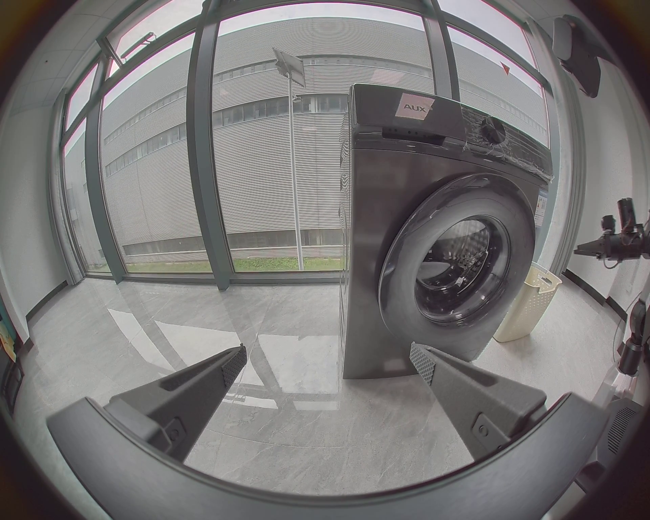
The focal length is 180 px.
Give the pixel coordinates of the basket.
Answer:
(527,311)

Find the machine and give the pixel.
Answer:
(439, 236)

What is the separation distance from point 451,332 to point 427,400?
0.273 metres

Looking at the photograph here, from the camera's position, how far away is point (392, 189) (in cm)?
29.0

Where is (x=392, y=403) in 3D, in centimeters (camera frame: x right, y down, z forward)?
(23.3, 49.4, 47.4)

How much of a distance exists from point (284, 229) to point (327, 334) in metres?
0.686

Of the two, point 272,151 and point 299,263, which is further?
point 299,263

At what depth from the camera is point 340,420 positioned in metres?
0.439

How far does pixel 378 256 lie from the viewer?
0.347 meters

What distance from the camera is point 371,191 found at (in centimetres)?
29.3

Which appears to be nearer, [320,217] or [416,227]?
[416,227]

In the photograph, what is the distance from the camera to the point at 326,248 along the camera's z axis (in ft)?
3.815

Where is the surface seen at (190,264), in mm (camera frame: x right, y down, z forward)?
(-1099, 42, 1223)

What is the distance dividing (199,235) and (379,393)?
4.617 ft

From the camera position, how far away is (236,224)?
1.087 m

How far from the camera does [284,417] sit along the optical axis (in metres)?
0.445

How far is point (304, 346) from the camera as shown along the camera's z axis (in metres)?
0.723

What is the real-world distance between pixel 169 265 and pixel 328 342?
149.2 cm

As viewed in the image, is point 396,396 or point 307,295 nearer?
point 396,396
